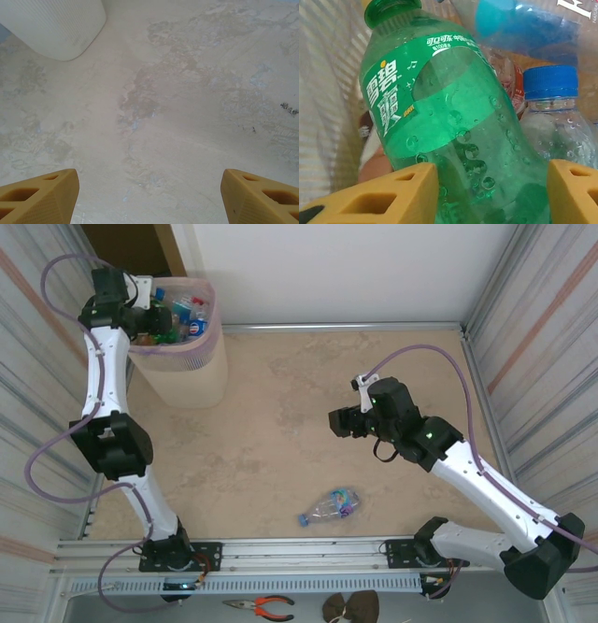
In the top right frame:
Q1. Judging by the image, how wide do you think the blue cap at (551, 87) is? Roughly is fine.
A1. roughly 2 cm

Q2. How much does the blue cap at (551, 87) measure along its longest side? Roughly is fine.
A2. roughly 3 cm

